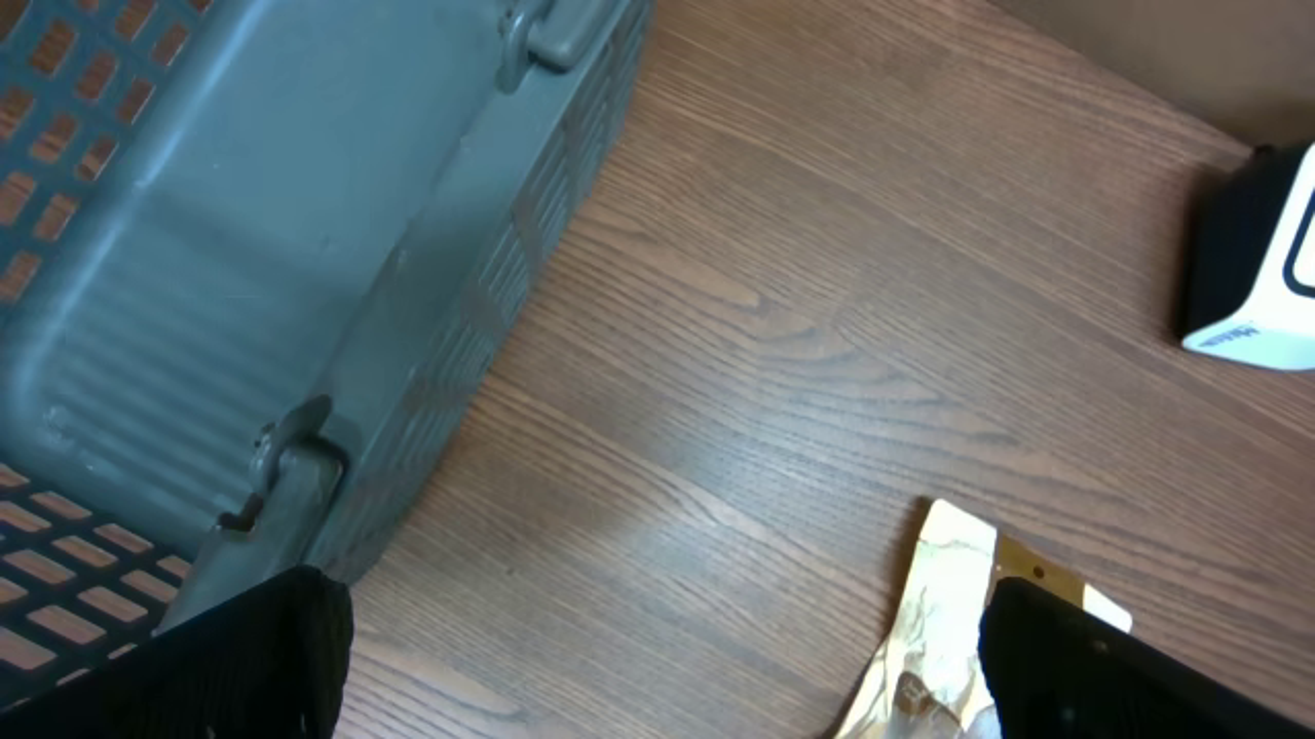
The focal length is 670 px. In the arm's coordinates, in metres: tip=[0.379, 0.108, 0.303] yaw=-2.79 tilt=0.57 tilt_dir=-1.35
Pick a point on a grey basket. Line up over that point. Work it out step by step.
Grey basket: at (298, 171)
Where the gripper would land: (616, 480)
Error right in the image ≈ -0.192 m
Error up in the image ≈ 0.181 m
Image right, in the arm's axes = (cos(yaw), sin(yaw)) = (cos(-2.79), sin(-2.79)) = (-0.939, -0.344)
Image up, in the arm's axes = (-sin(yaw), cos(yaw)) = (0.344, -0.939)
Move = error right × image right + error up × image up = -0.192 × (-0.939, -0.344) + 0.181 × (0.344, -0.939) = (0.243, -0.104) m
New position = tip + move = (0.379, 0.108) + (0.243, -0.104) = (0.622, 0.004) m
Distance to move = √(0.243² + (-0.104)²) = 0.264 m
Already lined up (within 0.02 m)? 0.264 ≥ 0.02, so no
